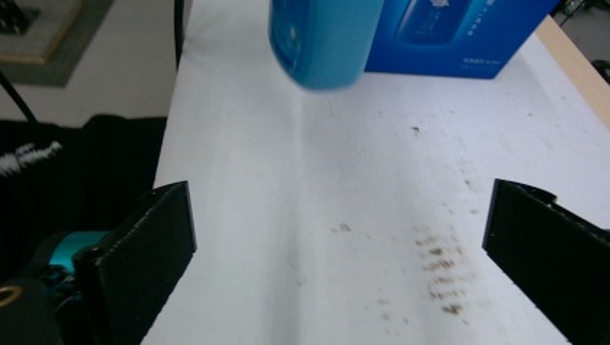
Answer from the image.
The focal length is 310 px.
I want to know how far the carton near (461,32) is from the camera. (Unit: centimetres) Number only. 33.4
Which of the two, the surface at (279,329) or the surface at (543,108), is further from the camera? surface at (543,108)
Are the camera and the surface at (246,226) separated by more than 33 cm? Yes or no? No.
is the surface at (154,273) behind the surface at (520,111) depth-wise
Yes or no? No.
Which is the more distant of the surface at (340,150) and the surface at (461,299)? surface at (340,150)
